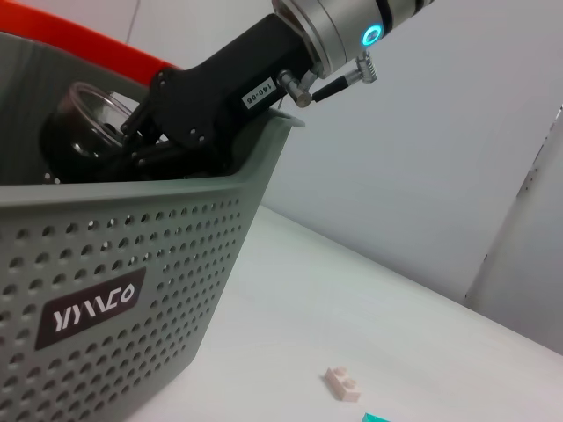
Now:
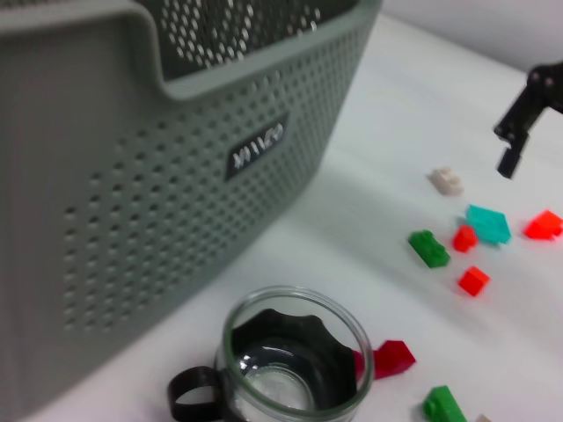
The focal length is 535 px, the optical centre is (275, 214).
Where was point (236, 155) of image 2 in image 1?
[58, 314]
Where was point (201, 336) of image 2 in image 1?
out of view
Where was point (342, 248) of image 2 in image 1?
out of view
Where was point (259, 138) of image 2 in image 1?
[98, 297]
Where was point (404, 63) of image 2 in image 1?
[303, 262]
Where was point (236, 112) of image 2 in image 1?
[59, 253]
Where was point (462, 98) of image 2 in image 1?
[359, 300]
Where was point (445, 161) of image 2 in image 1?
[341, 361]
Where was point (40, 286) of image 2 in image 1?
out of view
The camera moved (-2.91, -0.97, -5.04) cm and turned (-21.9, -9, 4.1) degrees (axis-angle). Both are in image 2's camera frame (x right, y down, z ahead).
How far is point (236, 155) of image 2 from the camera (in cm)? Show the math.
In image 1: (58, 314)
Lens distortion: small
Corrected for the turn = (58, 314) rotated by (21.9, 9, -4.1) degrees = (152, 119)
Disparity in x = 152 - 236 = -84 px
Pixels from centre = 152 - 275 = -123 px
Depth = (focal length × move right - pixels from centre × move ahead) / disparity = (535 × (-2.91) - (-123) × (-5.04)) / (-84) = (-1556.85 - 619.92) / (-84) = -2176.77 / (-84) = 25.9 cm
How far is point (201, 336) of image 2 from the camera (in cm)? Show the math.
In image 1: out of view, so can't triangulate
Depth ≈ 30.1 cm
